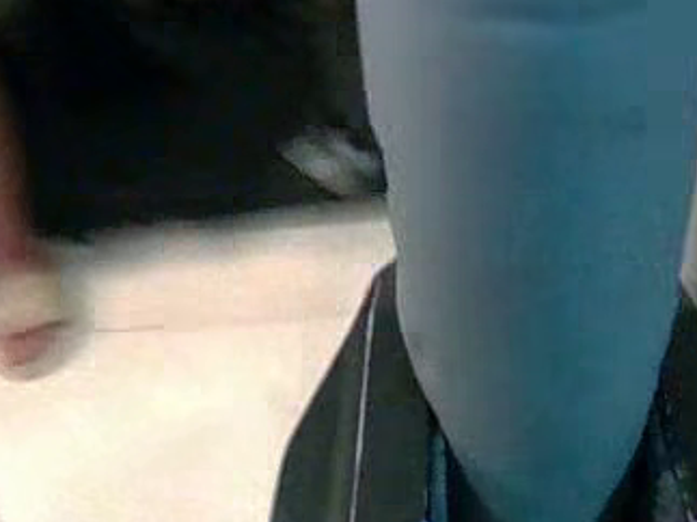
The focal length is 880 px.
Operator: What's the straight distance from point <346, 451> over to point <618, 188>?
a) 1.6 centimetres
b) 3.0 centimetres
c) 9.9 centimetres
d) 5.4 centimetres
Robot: b
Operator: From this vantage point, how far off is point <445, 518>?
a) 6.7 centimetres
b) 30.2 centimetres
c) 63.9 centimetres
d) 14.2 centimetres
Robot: a
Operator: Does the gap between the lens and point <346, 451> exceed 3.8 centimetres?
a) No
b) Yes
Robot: b
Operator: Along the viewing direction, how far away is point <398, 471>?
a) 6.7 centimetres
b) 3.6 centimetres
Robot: a
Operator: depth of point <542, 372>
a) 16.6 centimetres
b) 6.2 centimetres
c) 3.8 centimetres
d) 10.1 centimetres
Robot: b
